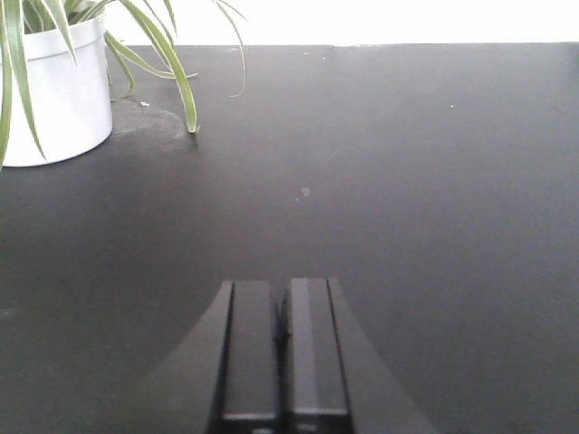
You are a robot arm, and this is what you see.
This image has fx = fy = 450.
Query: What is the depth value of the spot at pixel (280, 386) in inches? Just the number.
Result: 3.4
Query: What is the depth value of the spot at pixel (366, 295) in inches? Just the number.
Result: 11.9
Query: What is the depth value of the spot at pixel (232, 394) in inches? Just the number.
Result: 3.3
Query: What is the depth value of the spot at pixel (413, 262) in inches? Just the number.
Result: 12.8
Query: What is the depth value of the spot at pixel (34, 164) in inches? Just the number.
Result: 17.6
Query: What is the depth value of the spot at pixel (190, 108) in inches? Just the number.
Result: 20.5
